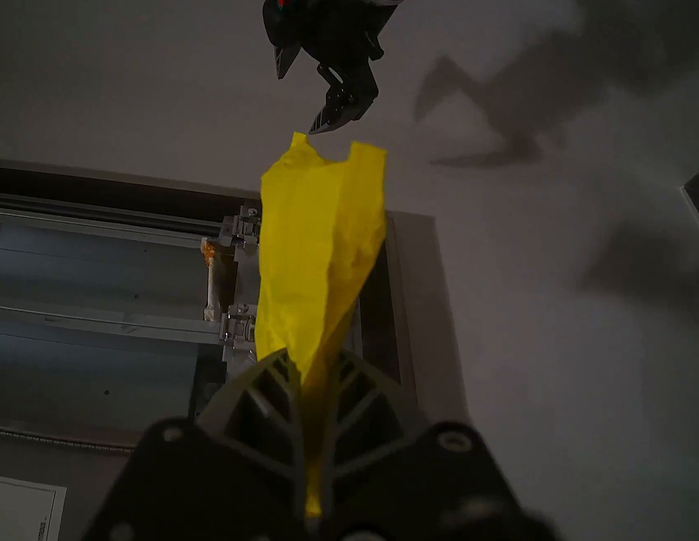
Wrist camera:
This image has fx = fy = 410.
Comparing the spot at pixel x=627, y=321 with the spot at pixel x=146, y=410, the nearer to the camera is the spot at pixel x=146, y=410.
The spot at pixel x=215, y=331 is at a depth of 405 mm.
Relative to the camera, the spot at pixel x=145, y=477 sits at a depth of 66 mm.
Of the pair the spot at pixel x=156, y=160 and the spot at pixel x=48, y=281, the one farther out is the spot at pixel x=156, y=160.
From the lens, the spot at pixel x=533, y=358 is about 536 mm away.
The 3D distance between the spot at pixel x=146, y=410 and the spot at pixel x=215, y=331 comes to 128 mm.
